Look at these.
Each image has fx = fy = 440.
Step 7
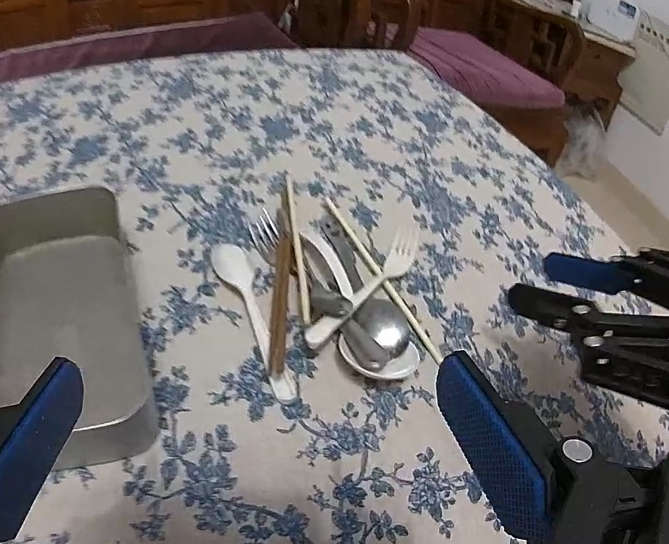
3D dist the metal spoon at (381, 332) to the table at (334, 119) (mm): 344
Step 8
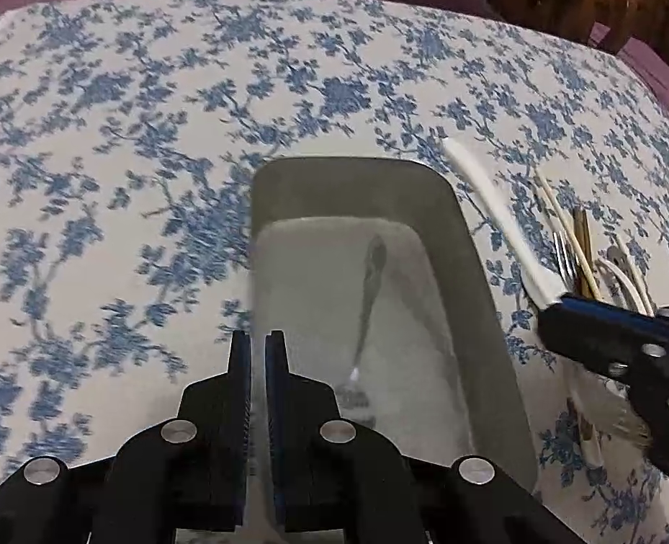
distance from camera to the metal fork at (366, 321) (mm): 258
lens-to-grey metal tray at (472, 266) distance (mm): 242
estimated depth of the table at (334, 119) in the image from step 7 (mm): 556
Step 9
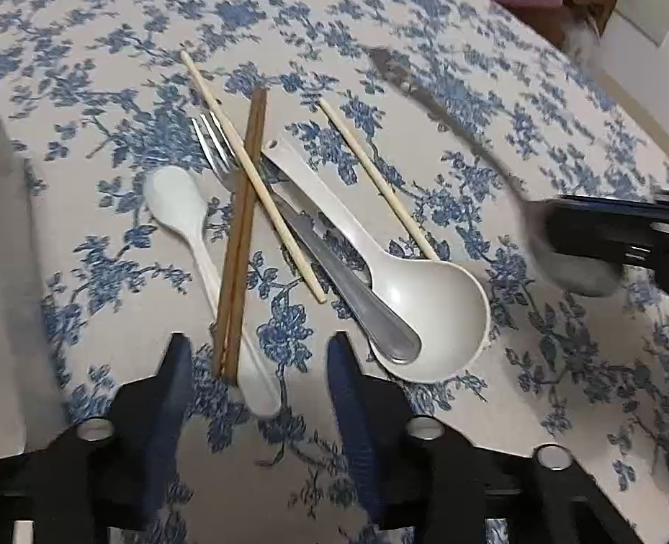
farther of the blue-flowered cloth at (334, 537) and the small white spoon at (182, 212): small white spoon
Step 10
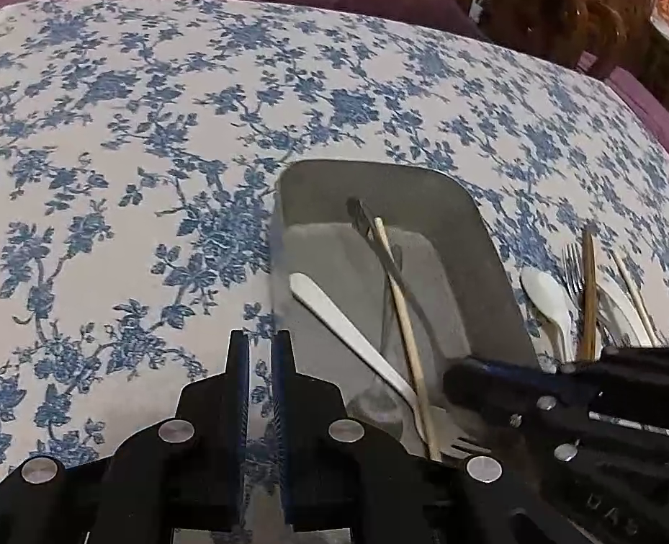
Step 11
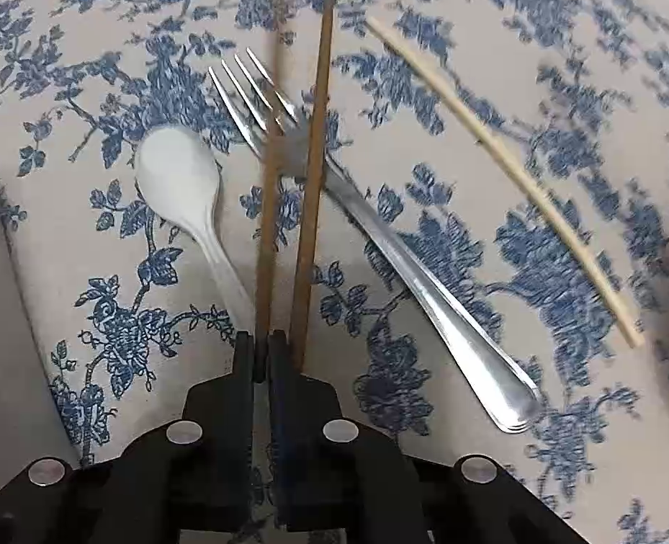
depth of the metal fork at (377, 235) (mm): 156
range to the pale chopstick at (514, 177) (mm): 167
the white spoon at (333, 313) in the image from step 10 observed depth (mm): 248
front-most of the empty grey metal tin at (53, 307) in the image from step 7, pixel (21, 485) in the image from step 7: pixel (21, 485) in the image from step 7
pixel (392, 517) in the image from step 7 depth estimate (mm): 239
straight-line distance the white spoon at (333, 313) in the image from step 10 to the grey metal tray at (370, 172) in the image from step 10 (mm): 89
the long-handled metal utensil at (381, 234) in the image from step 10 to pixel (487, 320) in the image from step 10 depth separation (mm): 48
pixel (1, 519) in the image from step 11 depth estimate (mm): 48
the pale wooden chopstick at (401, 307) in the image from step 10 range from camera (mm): 264
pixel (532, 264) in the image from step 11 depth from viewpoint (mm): 155
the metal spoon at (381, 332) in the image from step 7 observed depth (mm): 311
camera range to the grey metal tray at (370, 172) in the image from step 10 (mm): 268
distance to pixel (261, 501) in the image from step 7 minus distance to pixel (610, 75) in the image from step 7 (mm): -1175
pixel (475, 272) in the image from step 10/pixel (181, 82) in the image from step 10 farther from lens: pixel (181, 82) in the image from step 10
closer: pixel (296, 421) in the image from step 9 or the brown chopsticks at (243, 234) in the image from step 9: pixel (296, 421) in the image from step 9
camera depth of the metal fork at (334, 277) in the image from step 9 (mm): 214
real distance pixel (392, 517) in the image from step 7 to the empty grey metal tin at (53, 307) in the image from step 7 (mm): 280
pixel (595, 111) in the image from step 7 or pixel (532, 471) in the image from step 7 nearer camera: pixel (532, 471) in the image from step 7
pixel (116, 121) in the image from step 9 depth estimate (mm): 253
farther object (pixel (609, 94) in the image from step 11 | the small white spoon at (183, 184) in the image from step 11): pixel (609, 94) in the image from step 11
